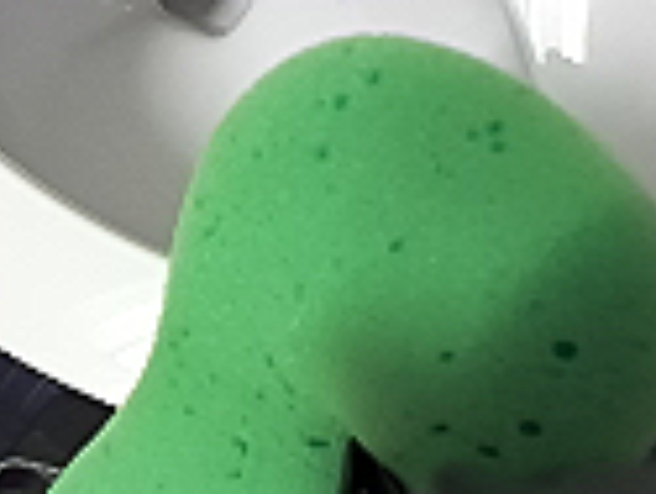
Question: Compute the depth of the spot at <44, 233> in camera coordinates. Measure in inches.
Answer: around 8 in

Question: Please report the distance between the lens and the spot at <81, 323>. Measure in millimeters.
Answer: around 201 mm

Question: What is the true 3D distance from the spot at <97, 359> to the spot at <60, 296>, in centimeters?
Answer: around 3 cm

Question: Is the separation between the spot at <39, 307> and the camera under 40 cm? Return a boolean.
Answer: true

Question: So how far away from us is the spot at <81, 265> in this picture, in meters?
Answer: around 0.20 m

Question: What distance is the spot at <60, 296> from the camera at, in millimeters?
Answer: around 201 mm

